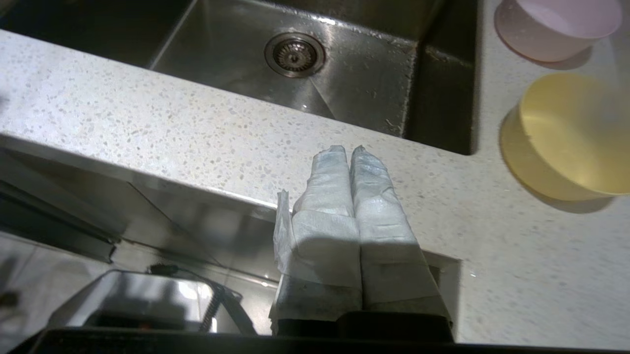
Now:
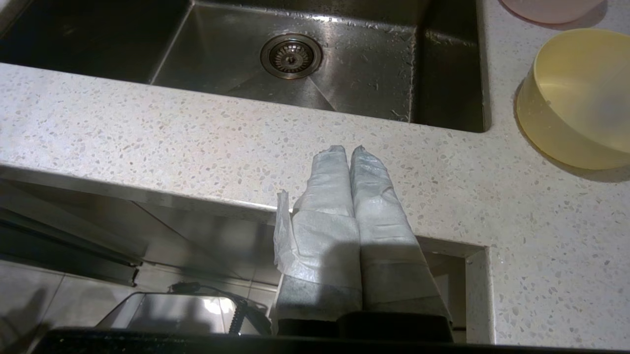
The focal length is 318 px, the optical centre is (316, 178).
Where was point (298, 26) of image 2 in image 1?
[304, 26]
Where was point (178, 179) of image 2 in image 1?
[183, 168]
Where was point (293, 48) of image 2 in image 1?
[297, 47]
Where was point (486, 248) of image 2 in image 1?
[460, 261]
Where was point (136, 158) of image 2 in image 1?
[143, 144]
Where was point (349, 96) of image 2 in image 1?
[347, 101]
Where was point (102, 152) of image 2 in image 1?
[110, 134]
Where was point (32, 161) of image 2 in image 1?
[40, 135]
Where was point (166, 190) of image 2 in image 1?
[170, 178]
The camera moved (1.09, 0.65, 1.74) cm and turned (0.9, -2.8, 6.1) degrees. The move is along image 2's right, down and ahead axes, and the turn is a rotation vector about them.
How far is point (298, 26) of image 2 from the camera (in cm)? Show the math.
Match in image 1: (304, 26)
Lens distortion: small
Without the rotation = (304, 26) rotated by (-0.9, 2.8, -6.1) degrees = (304, 34)
Disparity in y = 34 - 26 = 8 px, too small to triangulate
Depth ≈ 59.5 cm
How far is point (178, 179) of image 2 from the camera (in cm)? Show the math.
Match in image 1: (183, 168)
Lens distortion: small
Without the rotation = (183, 168) rotated by (-0.9, 2.8, -6.1) degrees = (201, 186)
Disparity in x = 201 - 178 = 23 px
Pixels from centre = 201 - 316 = -115 px
Depth = (focal length · move right - pixels from centre · move ahead) / disparity = (318 · 1.09 - (-115) · 1.74) / 23 = (346.62 - (-200.1)) / 23 = 546.72 / 23 = 23.8 cm
